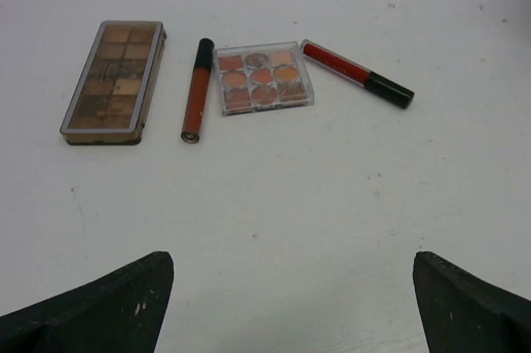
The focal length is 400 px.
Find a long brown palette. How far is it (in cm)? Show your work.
Location: (112, 81)
Endpoints: (81, 74), (152, 93)
Size in the image = sqrt((152 - 81)^2 + (93 - 74)^2) = 73 px
Physical size: about 5.9 cm
Depth = focal length * physical size / size in the image = 400 * 5.9 / 73 = 32.3 cm
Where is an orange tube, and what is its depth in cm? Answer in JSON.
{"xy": [195, 90], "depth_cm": 29.8}
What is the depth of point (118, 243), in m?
0.24
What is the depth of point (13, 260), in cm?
23.3
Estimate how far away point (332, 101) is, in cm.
31.1
